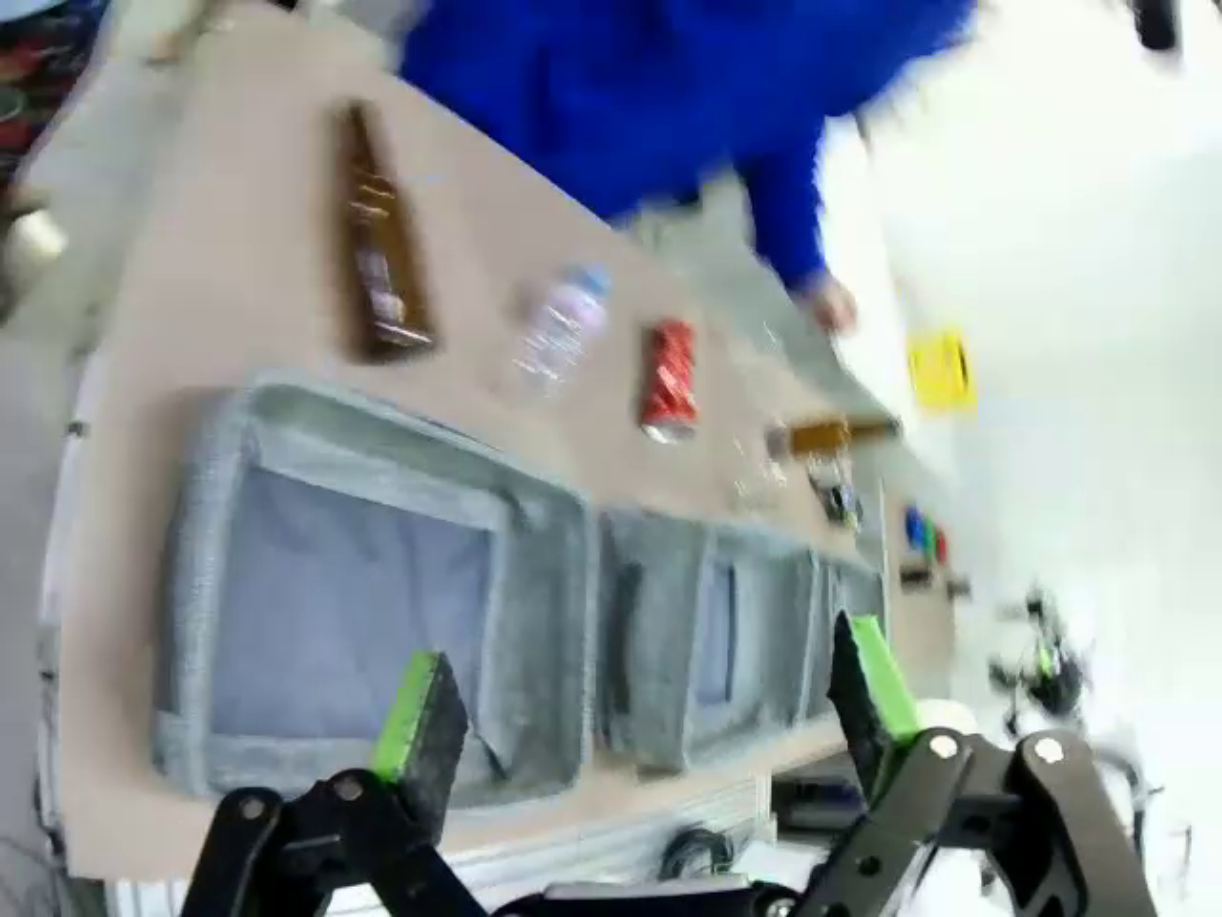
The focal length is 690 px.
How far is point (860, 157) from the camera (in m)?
1.957
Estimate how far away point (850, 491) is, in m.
1.144
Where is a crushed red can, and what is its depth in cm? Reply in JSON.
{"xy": [669, 415], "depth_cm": 69.7}
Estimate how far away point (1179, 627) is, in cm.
248.9
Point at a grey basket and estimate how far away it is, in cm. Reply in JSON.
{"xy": [350, 533], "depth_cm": 42.2}
